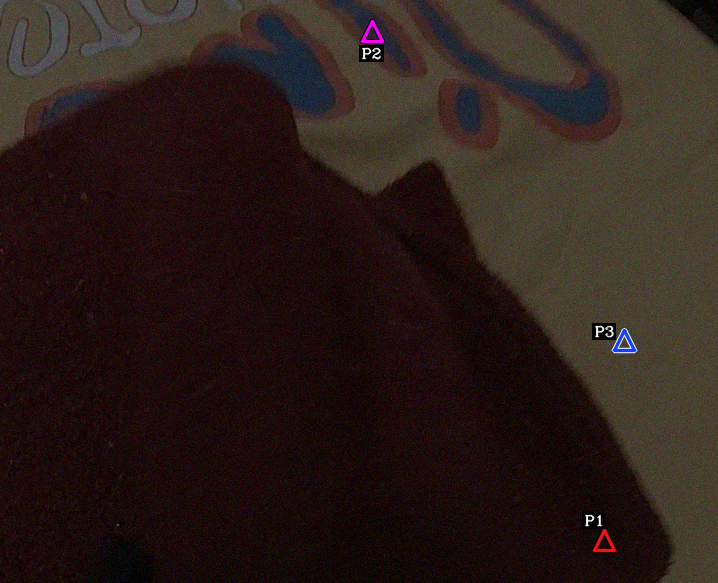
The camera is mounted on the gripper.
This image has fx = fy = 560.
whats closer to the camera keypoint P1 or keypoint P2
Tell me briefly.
That's keypoint P1.

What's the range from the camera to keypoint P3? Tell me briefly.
238 millimeters or so.

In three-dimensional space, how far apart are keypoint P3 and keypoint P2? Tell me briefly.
I get 216 millimeters.

